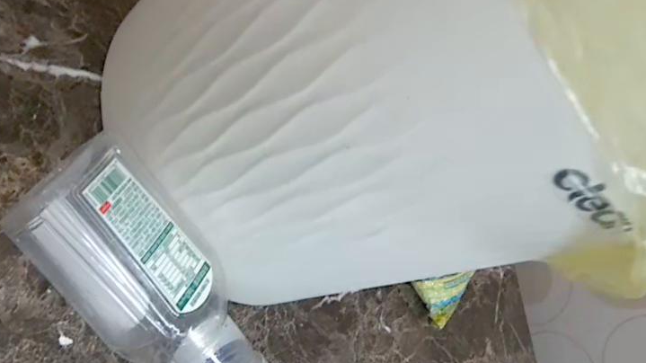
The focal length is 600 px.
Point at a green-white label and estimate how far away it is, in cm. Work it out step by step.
Location: (133, 214)
Edges: (98, 175), (204, 300)
Apparent size = √((204 − 98)² + (300 − 175)²) = 164 px
True size ≈ 7.6 cm
Depth = focal length × true size ÷ apparent size = 600 × 7.6 ÷ 164 = 27.8 cm
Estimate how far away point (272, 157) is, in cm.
26.6
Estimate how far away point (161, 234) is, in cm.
28.9
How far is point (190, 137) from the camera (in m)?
0.294
